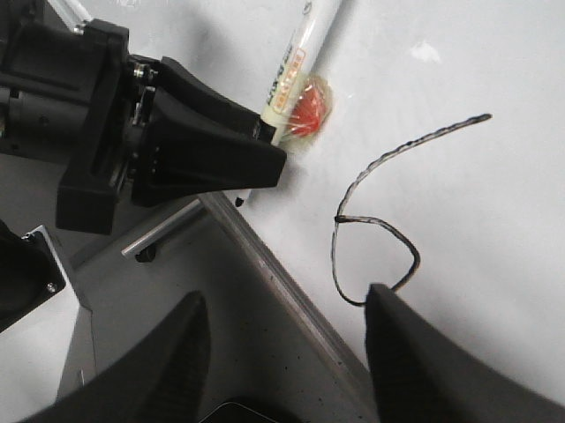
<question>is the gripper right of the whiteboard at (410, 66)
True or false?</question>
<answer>false</answer>
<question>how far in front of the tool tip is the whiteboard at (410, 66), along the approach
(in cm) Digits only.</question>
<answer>10.6</answer>
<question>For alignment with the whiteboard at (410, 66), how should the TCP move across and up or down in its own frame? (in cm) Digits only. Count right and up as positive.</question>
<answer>[5.7, 6.0]</answer>
